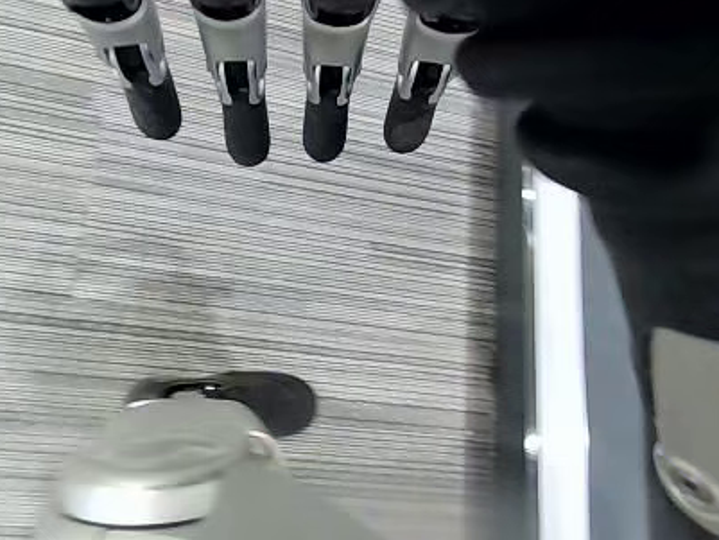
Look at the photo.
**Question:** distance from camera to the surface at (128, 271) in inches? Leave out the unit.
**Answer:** 21.4

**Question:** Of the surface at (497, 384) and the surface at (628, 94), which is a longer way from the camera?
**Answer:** surface at (497, 384)

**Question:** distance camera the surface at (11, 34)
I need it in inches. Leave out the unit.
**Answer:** 20.8

